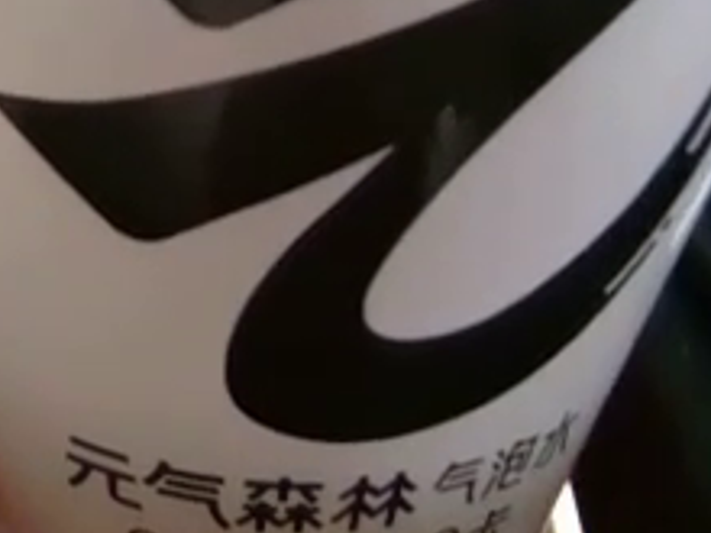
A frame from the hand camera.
**Okay, how far behind the spot at (544, 331) does the spot at (599, 424) sit (inches)? A rough figure will do. Don't use digits.**
One inch

**How far is it from the white bottle near (350, 82) over to the spot at (702, 72) (inches)? A rough figure will do. Don't use digits.**
One inch

**Do you think the spot at (644, 379) or the white bottle near (350, 82) is closer to the camera?**
The white bottle near (350, 82)

**Estimate the camera's range to the spot at (428, 502). Report lengths in inches. A rough figure will do. Don't use digits.**
Three inches

**2.3 inches — is the spot at (95, 434) closer than that to the camera? Yes or no?**
No

**the depth at the spot at (295, 476) (inches)? A rough figure will do. Don't use digits.**
Three inches

**Work out how far the spot at (428, 502) is from the spot at (599, 424). Report lengths in inches. A rough figure will do. Don't use digits.**
One inch

**Could you estimate how far the spot at (702, 72) is from the camera (inches)? A rough figure will do. Don't use digits.**
Three inches

